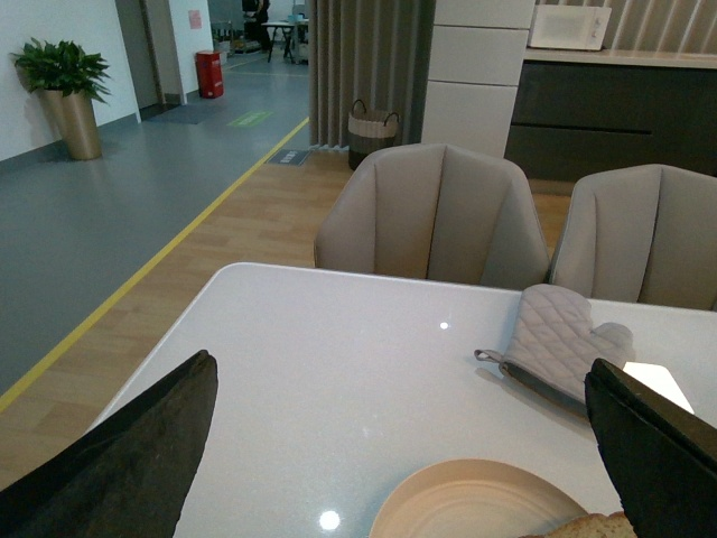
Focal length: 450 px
Distance (the spot at x=183, y=447, the plate at pixel x=472, y=499) ... 421mm
depth reading for the spot at x=53, y=362 ... 1554mm
greater camera distance (the spot at x=397, y=465, the spot at x=281, y=268) ... the spot at x=281, y=268
